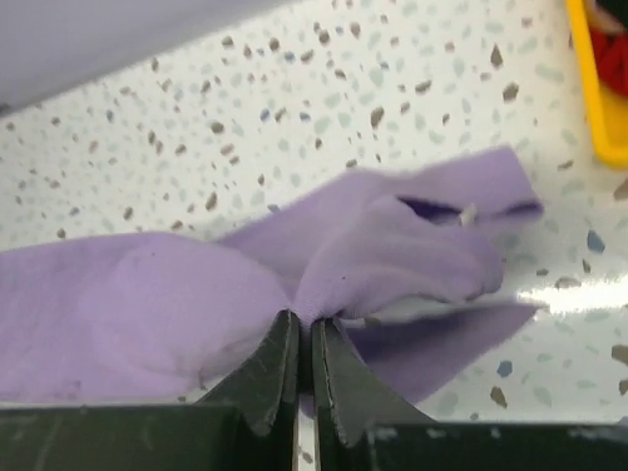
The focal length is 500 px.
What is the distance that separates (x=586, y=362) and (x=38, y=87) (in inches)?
35.15

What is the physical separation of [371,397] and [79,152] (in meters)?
0.786

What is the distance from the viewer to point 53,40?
0.749m

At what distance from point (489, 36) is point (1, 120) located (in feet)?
2.659

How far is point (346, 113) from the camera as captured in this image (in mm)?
578

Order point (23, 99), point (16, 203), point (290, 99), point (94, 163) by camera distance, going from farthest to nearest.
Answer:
point (23, 99)
point (16, 203)
point (94, 163)
point (290, 99)

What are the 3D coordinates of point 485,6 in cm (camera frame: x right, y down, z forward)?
(18.5, -24.6, 54.0)

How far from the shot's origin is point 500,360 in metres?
0.443

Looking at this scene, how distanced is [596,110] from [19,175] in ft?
2.694

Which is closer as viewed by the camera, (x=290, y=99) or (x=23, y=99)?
(x=290, y=99)

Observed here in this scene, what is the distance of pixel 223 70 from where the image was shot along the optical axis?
0.675 meters

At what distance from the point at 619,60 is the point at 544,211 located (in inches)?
5.73

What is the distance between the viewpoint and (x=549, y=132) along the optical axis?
479mm

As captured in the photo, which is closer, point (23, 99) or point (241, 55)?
point (241, 55)

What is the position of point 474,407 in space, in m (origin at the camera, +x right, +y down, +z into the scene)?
(0.146, 0.157, 0.441)

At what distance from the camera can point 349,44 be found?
0.602m

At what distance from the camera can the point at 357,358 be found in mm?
100

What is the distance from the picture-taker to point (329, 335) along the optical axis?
11.7 centimetres

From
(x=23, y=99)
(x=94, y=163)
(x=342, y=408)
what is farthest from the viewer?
(x=23, y=99)

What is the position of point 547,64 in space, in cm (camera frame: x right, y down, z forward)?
(23.2, -17.0, 49.7)

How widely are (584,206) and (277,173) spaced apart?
0.329 meters

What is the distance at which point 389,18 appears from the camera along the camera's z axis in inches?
23.11

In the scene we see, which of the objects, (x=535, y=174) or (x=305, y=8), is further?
(x=305, y=8)
